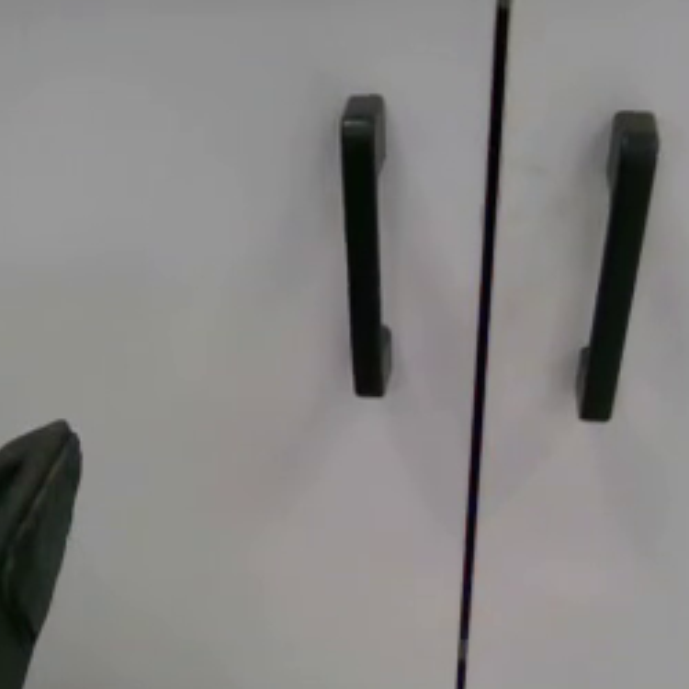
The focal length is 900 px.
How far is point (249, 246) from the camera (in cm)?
31.5
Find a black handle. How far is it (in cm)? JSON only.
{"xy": [635, 125], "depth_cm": 26.4}
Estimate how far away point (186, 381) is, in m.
0.36
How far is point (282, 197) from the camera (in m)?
0.30
